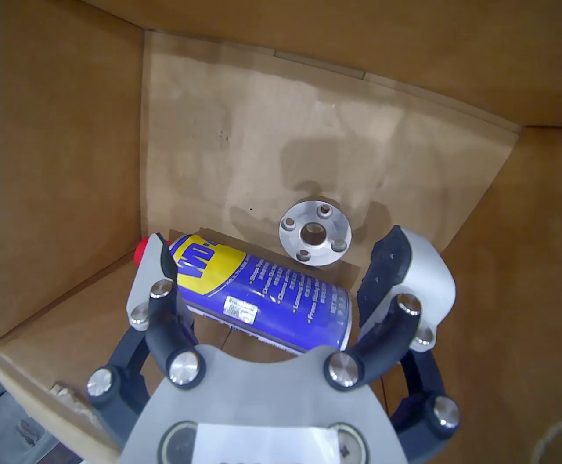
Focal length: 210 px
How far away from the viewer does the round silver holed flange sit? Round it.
Roughly 0.17 m.

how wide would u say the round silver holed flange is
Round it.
0.06 m or so.

